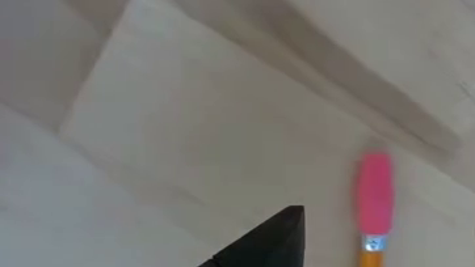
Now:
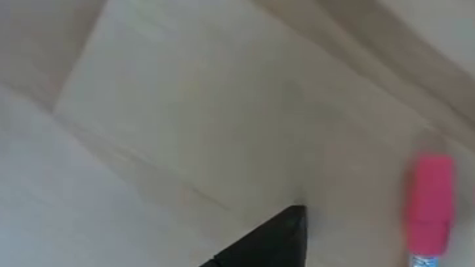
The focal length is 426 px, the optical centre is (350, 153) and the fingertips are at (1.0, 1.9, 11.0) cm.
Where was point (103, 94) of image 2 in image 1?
[102, 117]
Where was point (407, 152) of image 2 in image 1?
[352, 151]
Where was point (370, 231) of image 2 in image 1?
[327, 217]
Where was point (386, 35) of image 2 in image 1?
[334, 62]
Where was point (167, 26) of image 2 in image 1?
[157, 61]
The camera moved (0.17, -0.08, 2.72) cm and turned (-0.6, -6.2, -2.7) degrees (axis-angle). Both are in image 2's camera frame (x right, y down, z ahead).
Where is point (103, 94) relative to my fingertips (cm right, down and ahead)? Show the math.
Same point in image 1: (102, 117)
Lens distortion: small
With the camera's turn undone = (102, 117) rotated by (0.6, 6.2, 2.7) degrees = (162, 105)
Parallax in x = 162 - 103 = 59 px
Pixels from centre = 162 - 350 = -188 px
Depth = (focal length × move right - pixels from centre × move ahead) / parallax = (426 × 0.17 - (-188) × 2.72) / 59 = (72.42 - (-511.36)) / 59 = 583.78 / 59 = 9.9 cm
Right of the camera = (x - centre x) × depth / focal length = (103 - 350) × 9.9 / 426 = -5.7 cm
Down from the camera = (y - centre y) × depth / focal length = (94 - 153) × 9.9 / 426 = -1.4 cm
Offset = (right, down, depth) - fingertips = (-5.7, -1.4, 9.9) - (1.0, 1.9, 11.0) = (-6.7, -3.3, -1.1) cm
Between the fingers? no
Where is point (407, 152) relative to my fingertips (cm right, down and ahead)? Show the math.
Same point in image 1: (352, 151)
Lens distortion: small
With the camera's turn undone = (352, 151) rotated by (0.6, 6.2, 2.7) degrees = (398, 148)
Parallax in x = 398 - 407 = -9 px, too small to triangulate
Estimated depth ≈ 10.8 cm
Right of the camera = (x - centre x) × depth / focal length = (407 - 350) × 10.8 / 426 = 1.4 cm
Down from the camera = (y - centre y) × depth / focal length = (152 - 153) × 10.8 / 426 = 0.0 cm
Offset = (right, down, depth) - fingertips = (1.4, 0.0, 10.8) - (1.0, 1.9, 11.0) = (0.4, -1.9, -0.2) cm
Between the fingers? no
